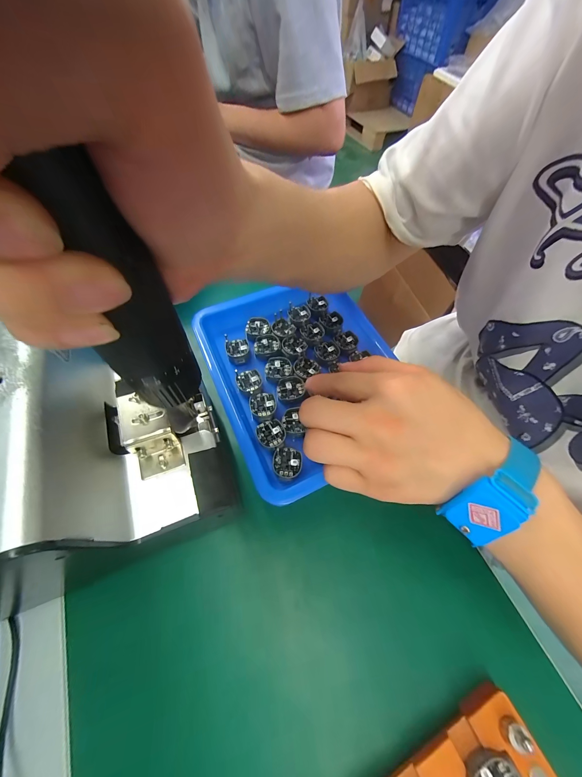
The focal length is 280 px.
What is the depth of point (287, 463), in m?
0.235
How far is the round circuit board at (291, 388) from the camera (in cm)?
27.2
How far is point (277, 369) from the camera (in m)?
0.280
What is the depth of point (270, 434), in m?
0.248
